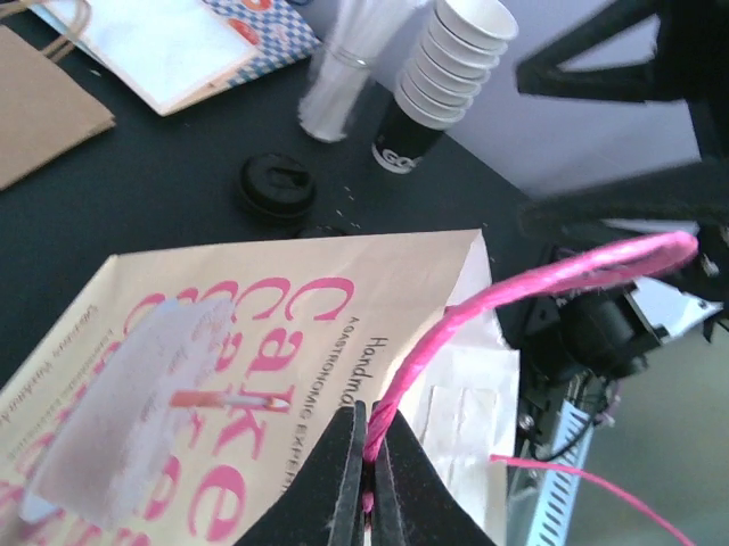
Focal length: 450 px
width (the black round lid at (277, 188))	3.1 inches
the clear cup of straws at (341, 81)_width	2.7 inches
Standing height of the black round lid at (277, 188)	1.2 inches
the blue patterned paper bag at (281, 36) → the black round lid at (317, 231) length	12.3 inches
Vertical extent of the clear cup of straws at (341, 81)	4.5 inches
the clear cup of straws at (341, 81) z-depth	19.7 inches
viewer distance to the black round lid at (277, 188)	18.5 inches
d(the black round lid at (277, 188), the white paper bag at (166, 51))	8.3 inches
